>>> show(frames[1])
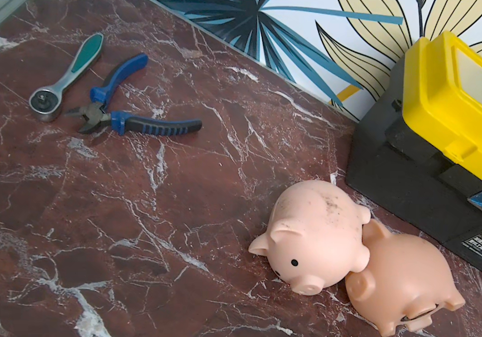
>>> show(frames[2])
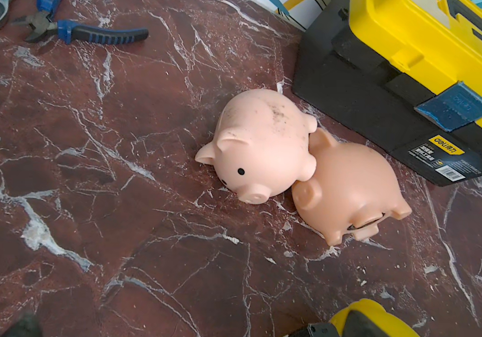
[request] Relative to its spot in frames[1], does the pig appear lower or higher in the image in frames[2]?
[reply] higher
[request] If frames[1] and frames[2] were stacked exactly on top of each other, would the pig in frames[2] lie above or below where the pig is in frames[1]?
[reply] above
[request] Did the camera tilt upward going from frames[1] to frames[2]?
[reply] no
